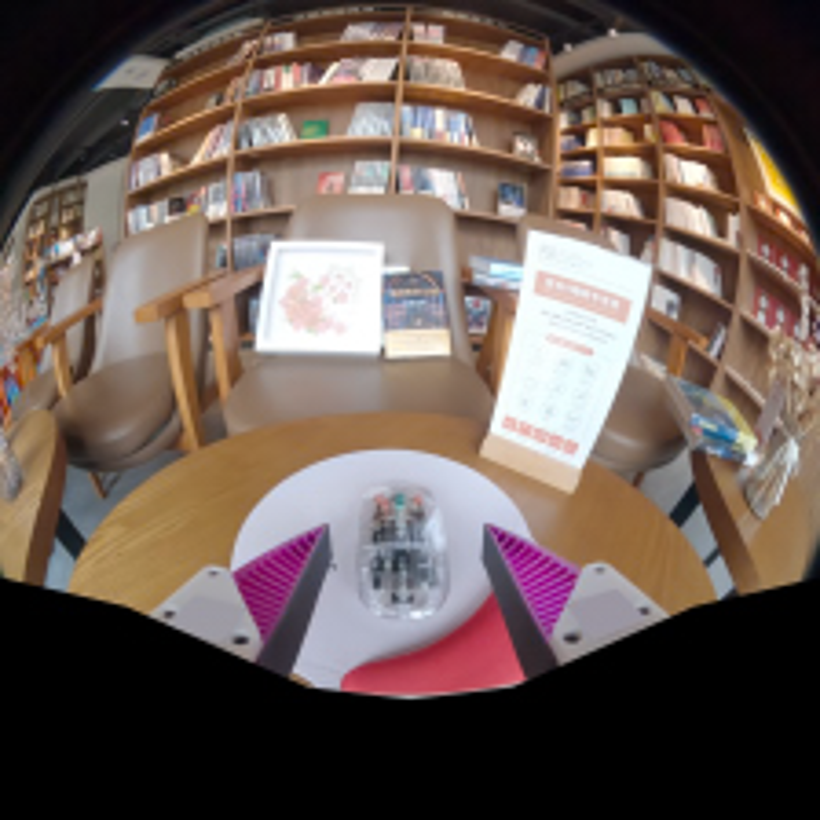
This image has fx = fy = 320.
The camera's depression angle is 33 degrees.
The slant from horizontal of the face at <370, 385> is 1 degree.
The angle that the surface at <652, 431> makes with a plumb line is 88 degrees.
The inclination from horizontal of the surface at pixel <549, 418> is 89 degrees.
